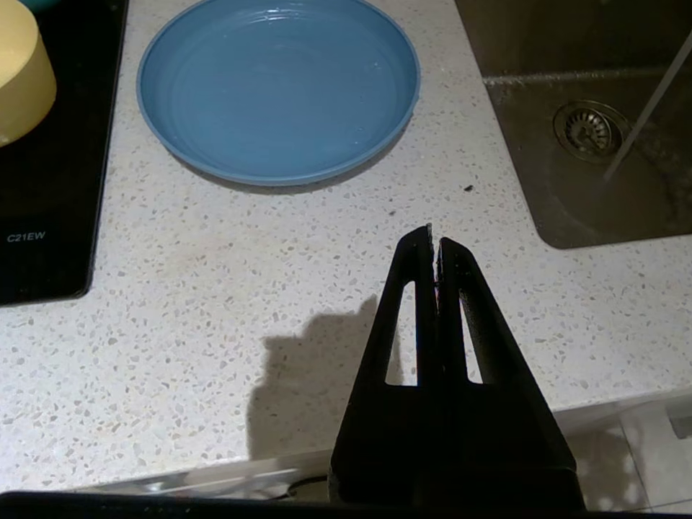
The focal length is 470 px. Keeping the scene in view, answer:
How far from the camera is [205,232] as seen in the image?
31.7 cm

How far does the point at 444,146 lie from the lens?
1.157 ft

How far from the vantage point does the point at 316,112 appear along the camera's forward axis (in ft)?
1.19

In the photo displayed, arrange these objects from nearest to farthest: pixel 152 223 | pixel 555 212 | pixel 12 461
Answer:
1. pixel 12 461
2. pixel 152 223
3. pixel 555 212

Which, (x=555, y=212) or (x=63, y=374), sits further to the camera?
(x=555, y=212)

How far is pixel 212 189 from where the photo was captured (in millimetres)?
332

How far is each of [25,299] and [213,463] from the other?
0.15 m

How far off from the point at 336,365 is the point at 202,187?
15.7 centimetres

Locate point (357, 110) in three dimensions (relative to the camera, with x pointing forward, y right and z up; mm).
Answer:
(363, 10, 115)

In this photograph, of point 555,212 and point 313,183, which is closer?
point 313,183

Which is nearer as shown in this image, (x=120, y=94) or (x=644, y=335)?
(x=644, y=335)

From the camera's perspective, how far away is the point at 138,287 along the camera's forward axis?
0.986 feet

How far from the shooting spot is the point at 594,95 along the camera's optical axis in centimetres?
67.9

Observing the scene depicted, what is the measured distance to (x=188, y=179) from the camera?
1.104 ft

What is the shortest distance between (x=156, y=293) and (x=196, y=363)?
0.05 m

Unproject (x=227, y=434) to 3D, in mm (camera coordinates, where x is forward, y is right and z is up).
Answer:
(259, -64, -95)

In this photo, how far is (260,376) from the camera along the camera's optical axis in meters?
0.27

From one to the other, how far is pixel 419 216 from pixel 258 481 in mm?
197

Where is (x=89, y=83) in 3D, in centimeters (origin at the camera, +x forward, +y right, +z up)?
(37.3, -19.4, 13.4)

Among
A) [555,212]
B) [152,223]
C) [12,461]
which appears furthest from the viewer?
[555,212]

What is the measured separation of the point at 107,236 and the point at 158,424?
13.0 centimetres

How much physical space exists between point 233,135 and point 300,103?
58 millimetres

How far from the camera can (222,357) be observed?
0.28 meters
